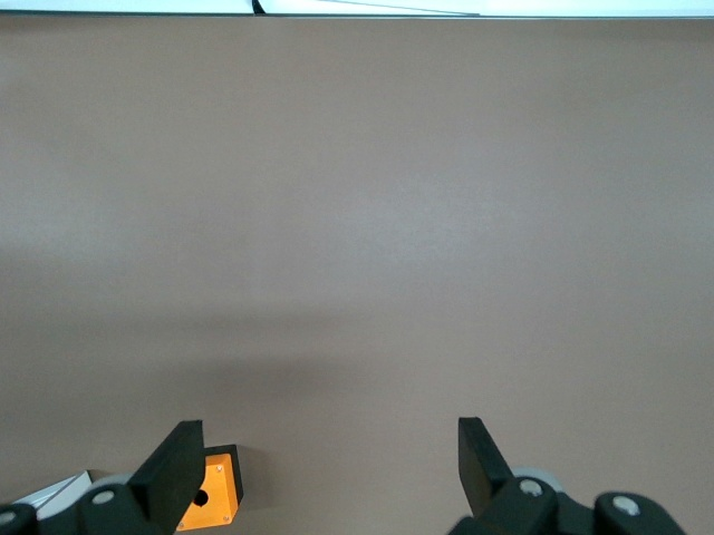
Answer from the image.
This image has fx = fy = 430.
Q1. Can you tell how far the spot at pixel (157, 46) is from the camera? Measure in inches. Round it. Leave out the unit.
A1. 23

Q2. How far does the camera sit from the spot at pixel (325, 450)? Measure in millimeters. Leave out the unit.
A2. 611

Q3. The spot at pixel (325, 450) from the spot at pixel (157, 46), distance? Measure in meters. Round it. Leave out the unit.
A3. 0.61

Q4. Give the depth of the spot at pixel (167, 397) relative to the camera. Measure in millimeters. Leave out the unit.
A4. 605

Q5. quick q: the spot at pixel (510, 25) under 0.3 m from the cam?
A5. no

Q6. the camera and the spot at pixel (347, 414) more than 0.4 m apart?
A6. yes

